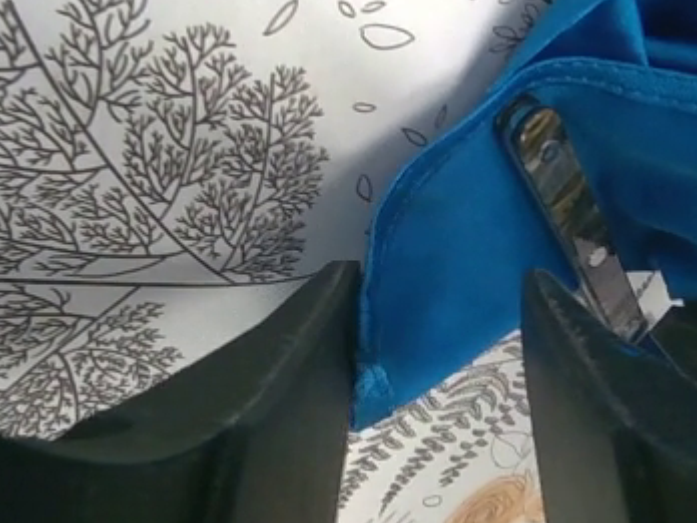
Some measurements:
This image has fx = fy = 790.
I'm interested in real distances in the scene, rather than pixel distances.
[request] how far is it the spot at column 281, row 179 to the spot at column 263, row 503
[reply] 7.7 cm
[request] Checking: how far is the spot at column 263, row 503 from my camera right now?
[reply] 7.9 cm
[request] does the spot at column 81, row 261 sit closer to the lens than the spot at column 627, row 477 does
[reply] Nope
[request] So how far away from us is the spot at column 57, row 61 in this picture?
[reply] 11.4 cm
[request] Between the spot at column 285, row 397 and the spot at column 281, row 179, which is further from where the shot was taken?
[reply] The spot at column 281, row 179
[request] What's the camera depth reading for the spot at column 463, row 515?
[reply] 26.4 cm
